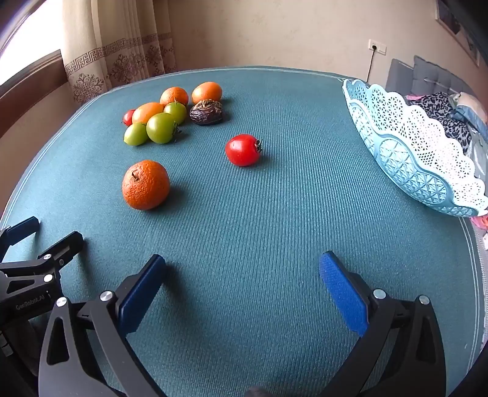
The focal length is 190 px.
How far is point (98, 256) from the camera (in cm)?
10.7
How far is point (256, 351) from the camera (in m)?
0.076
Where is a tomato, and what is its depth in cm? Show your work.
Position in the image: (243, 150)
Edges: (225, 152), (261, 148)
Size in the image = √((261 - 225)² + (152 - 148)²) = 36 px
Physical size ≈ 2.8 cm
Distance from the camera = focal length × physical size / size in the image = 190 × 2.8 / 36 = 14.8 cm
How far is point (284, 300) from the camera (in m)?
0.092
